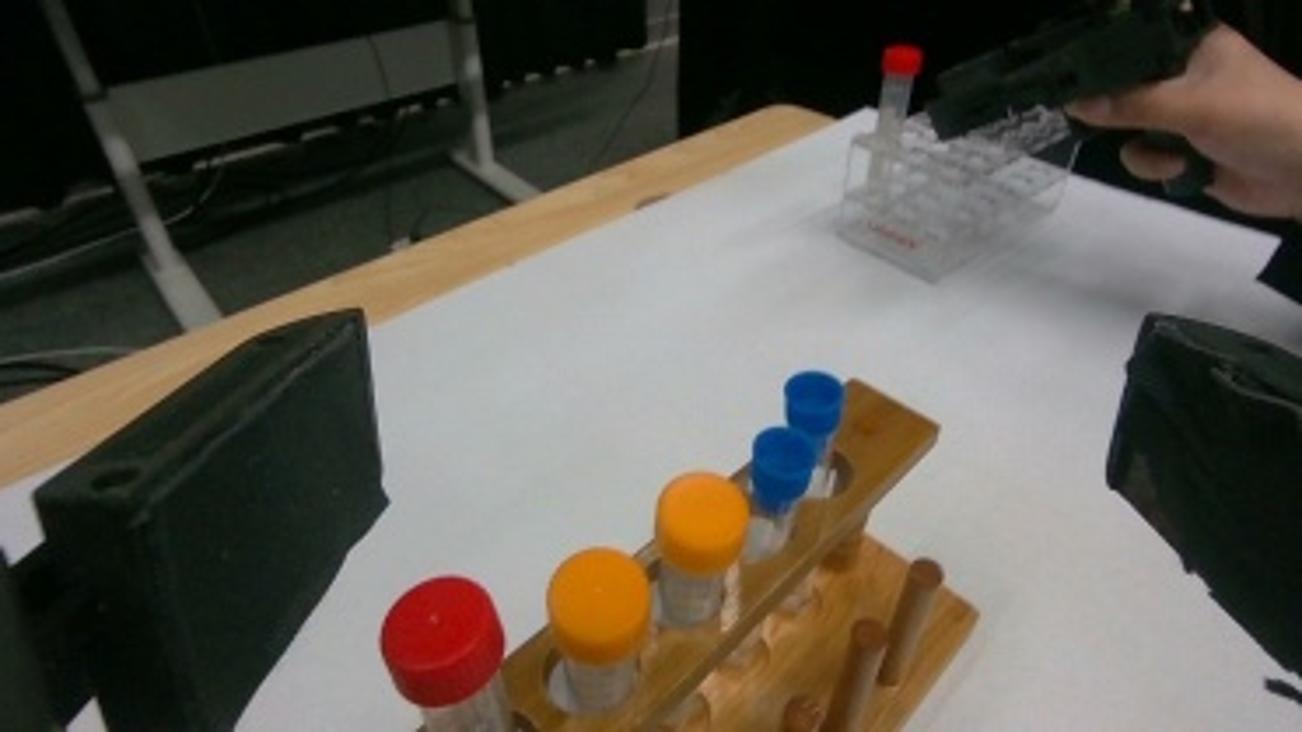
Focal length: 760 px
Compared with the red cap at [442, 642], does the orange-capped tube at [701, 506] have more room between it and the photo's bottom edge?
yes
The gripper is over the blue cap at [782, 464] and must go to the red cap at [442, 642]. Which way across the image should it move, right or left?
left
If I'm facing the camera, should I look to my left or right of the red cap at [442, 642] to find the orange-capped tube?
left
Reading the picture as a north-up map, is the orange-capped tube further north than the red cap at [442, 642]?
yes
